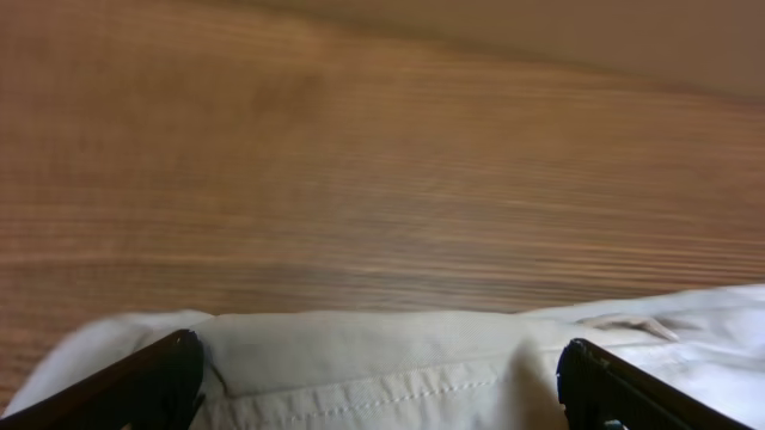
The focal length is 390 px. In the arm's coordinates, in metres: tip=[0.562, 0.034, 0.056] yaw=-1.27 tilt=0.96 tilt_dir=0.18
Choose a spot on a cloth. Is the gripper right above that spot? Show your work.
Cloth: pixel (338, 370)
Going straight down, the gripper lands at: (351, 377)
Gap right in the image ≈ -0.005 m
Gap up in the image ≈ 0.003 m
Image right, in the arm's axes = (cos(yaw), sin(yaw)) = (cos(-1.27), sin(-1.27)) = (0.296, -0.955)
Image up, in the arm's axes = (-sin(yaw), cos(yaw)) = (0.955, 0.296)
Move = gap right * image right + gap up * image up = -0.005 * (0.296, -0.955) + 0.003 * (0.955, 0.296) = (0.001, 0.006) m
Target = tip + move = (0.562, 0.034) + (0.001, 0.006) = (0.563, 0.040) m
Distance to move = sqrt(0.001^2 + 0.006^2) = 0.006 m
Lined up (within 0.02 m)? 0.006 < 0.02, so yes
